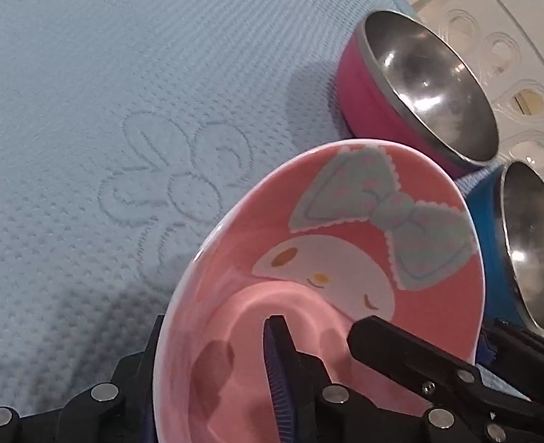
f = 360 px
- Give me the range from the camera to the spot at pixel (x=30, y=432). Reply in plain English.
- Around 2.2 inches.
- What's the distance between the spot at pixel (x=347, y=154) and the spot at pixel (x=179, y=10)? Reply in plain English.
- The distance is about 7.0 inches.
- How far is the spot at pixel (x=126, y=282) from the spot at pixel (x=472, y=330)? Reply in plain English.
- That's roughly 5.9 inches.
- what is distance of the spot at pixel (x=126, y=282) to the camera
Reply in plain English.
- Maybe 5.6 inches.
